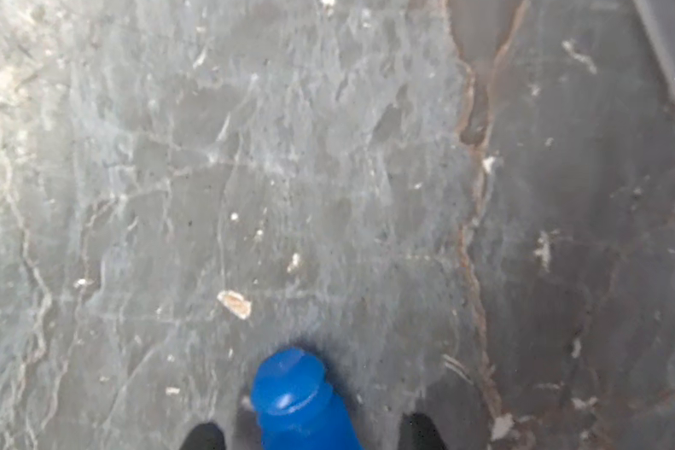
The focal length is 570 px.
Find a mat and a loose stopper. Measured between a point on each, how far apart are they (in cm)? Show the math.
Mat: at (116, 45), depth ≈ 9.4 cm
Loose stopper: at (310, 448), depth ≈ 10.1 cm
Offset in the image plane ≈ 7.3 cm
Depth offset = 10.1 - 9.4 = 0.7 cm
Distance = √(offset in the image plane² + depth offset²) = √(7.3² + 0.7²) = 7.3 cm
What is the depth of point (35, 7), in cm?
9.3
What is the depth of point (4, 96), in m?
0.096
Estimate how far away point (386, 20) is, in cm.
9.3
